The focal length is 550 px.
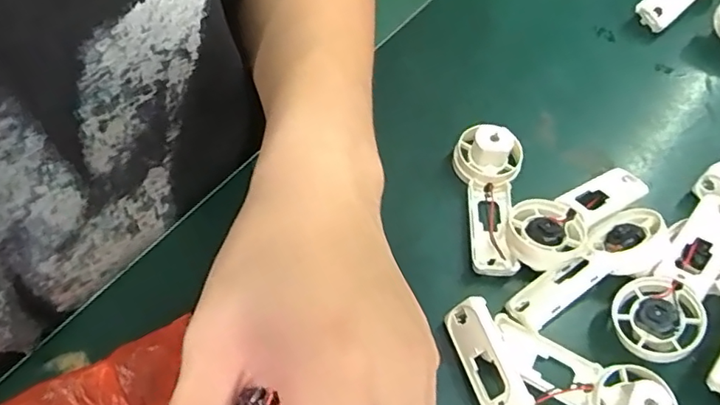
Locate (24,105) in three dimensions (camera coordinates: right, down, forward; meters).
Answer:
(-0.122, -0.035, 0.201)

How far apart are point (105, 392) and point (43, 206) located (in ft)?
0.28

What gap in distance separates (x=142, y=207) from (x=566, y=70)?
28.3cm

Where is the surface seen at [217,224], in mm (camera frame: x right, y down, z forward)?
(-89, 14, 346)

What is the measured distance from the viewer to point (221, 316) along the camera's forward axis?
6.77 inches

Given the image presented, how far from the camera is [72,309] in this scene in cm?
28.7

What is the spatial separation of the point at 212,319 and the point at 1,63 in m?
0.11

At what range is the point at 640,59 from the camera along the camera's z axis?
0.38 meters

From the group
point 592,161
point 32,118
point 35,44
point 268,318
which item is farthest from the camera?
point 592,161

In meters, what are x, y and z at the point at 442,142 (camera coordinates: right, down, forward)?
(0.053, -0.039, 0.353)

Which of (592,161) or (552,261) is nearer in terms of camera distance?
(552,261)

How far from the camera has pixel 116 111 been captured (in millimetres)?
241

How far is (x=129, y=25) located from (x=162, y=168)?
0.320ft

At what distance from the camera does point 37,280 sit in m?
0.26

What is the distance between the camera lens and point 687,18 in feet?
1.33

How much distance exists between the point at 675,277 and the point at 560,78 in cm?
15.4

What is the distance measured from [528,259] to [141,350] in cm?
19.3

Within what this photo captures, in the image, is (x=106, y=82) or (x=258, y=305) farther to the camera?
(x=106, y=82)

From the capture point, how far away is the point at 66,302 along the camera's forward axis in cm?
28.1

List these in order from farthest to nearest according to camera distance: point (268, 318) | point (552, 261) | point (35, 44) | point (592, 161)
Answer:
point (592, 161) → point (552, 261) → point (35, 44) → point (268, 318)

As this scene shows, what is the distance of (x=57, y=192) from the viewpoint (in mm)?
243

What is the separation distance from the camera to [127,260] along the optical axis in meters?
0.30

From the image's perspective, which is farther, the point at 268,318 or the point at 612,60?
the point at 612,60
